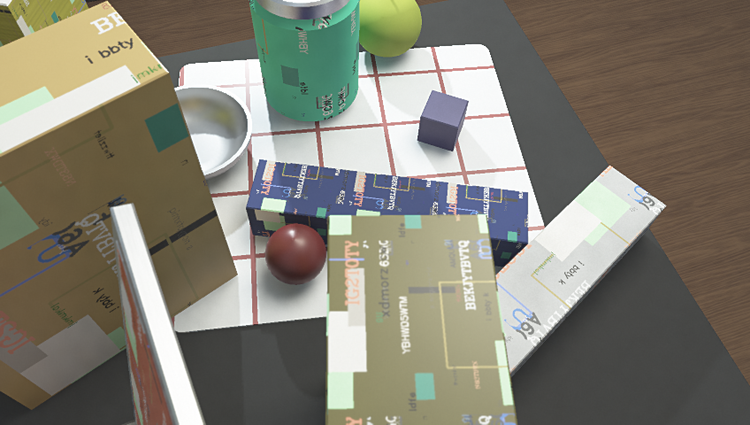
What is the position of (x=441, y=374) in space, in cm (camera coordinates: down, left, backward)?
(5.6, -2.3, -21.7)

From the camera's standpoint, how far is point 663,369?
1.406ft

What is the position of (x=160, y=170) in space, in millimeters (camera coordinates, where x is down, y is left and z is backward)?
(-22, 110, -322)

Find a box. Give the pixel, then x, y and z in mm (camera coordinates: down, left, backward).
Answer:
(570,260), at (33, -132, -424)

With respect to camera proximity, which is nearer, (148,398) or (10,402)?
(148,398)

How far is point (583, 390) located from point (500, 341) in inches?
8.99

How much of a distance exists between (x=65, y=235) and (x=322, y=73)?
23.6 cm

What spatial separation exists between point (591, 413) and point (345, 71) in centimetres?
30.4

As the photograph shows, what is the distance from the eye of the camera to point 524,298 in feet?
1.338

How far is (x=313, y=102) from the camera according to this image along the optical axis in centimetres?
50.4

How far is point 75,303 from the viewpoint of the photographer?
352 mm

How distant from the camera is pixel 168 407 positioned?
0.637 ft

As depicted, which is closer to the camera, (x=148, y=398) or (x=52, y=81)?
(x=148, y=398)

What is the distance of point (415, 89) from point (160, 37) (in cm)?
130.3

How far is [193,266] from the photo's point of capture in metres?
0.406

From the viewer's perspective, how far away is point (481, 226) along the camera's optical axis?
0.249m

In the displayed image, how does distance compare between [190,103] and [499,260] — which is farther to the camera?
[190,103]

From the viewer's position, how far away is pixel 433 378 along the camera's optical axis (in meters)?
0.216
